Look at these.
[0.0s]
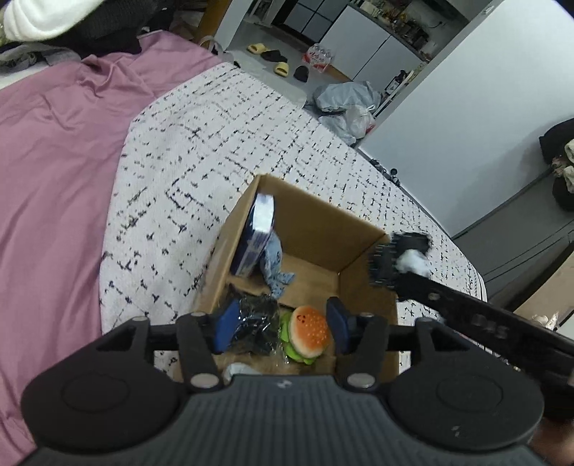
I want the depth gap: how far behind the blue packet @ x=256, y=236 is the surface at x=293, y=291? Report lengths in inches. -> 2.5 inches farther.
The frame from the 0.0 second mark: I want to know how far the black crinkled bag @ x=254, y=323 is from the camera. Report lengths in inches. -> 8.5 inches or so.
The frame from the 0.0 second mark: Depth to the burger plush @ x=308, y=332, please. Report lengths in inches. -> It's 9.1 inches away.
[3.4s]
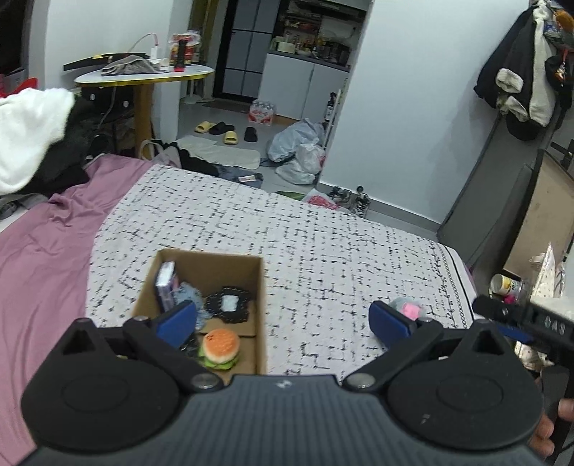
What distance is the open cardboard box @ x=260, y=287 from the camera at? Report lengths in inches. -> Close to 12.9 inches.
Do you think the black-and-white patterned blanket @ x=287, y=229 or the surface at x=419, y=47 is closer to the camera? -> The black-and-white patterned blanket @ x=287, y=229 sits closer.
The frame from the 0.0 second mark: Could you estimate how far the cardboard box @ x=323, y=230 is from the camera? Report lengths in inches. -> 10.9 inches, roughly.
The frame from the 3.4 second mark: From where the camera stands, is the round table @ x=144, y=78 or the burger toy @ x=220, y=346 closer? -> The burger toy is the nearer one.
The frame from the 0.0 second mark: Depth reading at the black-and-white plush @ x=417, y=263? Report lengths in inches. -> About 7.0 inches.
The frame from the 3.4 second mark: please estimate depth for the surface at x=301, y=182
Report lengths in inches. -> Looks like 62.9 inches.
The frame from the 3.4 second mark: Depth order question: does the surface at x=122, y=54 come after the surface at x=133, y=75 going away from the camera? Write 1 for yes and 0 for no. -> 1
